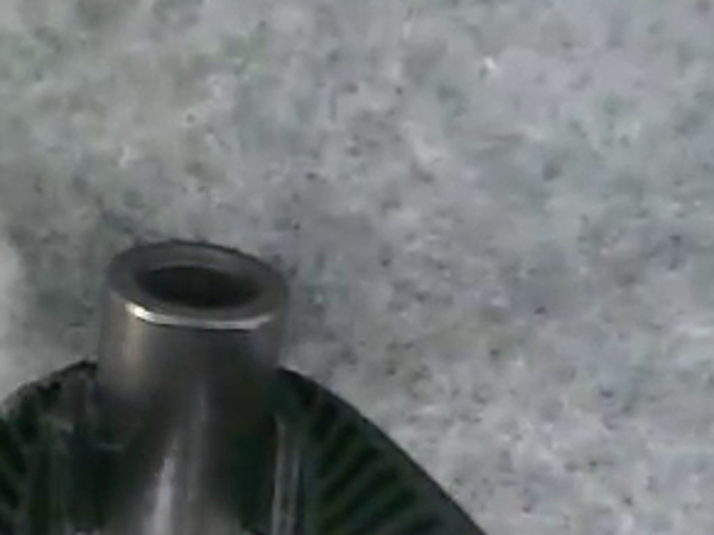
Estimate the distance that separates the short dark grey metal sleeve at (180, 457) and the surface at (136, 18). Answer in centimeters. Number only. 4.6
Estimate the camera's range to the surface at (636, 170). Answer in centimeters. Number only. 12.1
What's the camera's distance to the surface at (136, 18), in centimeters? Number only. 11.3
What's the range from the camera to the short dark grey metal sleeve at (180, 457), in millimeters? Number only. 111
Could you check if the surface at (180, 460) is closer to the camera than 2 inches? no
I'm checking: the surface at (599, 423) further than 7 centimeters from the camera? yes
